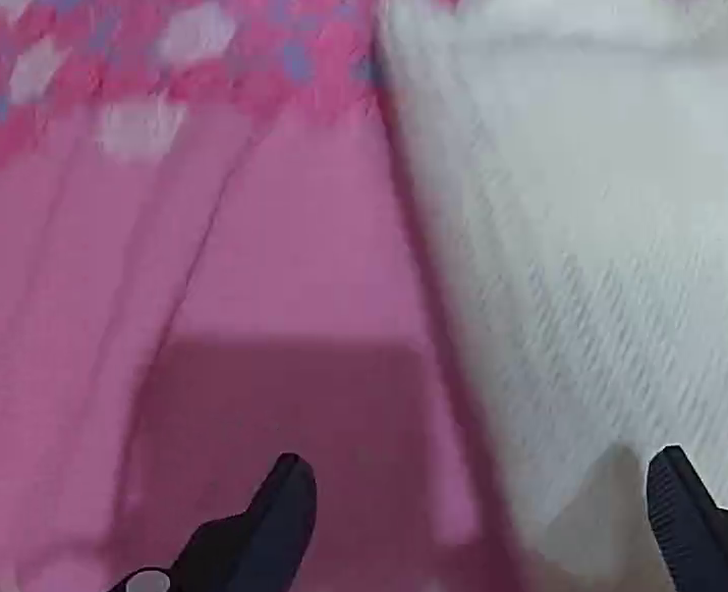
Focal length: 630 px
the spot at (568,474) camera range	5.4 inches.
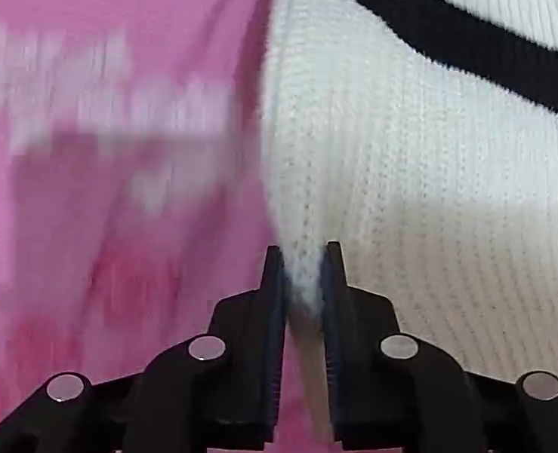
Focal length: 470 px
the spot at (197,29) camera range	8.2 inches.
